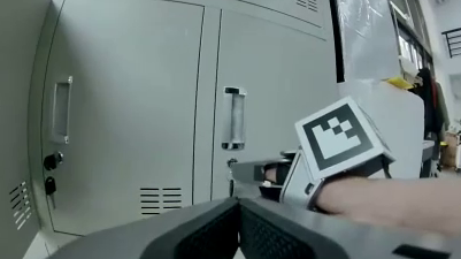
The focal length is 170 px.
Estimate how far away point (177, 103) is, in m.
0.268
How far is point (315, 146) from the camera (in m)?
0.152
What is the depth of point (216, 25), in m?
0.292
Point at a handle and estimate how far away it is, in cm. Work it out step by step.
Location: (233, 96)
Edges: (233, 149), (234, 88)
Apparent span = sqrt((234 - 233)^2 + (149 - 88)^2) = 61 px
Actual span: about 10.6 cm
Depth = focal length * actual span / apparent span = 170 * 10.6 / 61 = 29.5 cm
